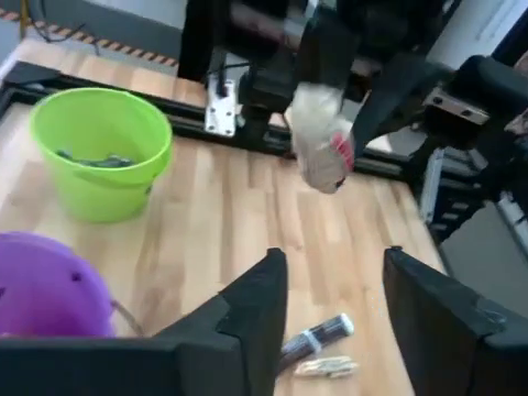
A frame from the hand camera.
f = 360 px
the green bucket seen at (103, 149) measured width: 14.3 cm
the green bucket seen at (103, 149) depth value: 50.8 cm
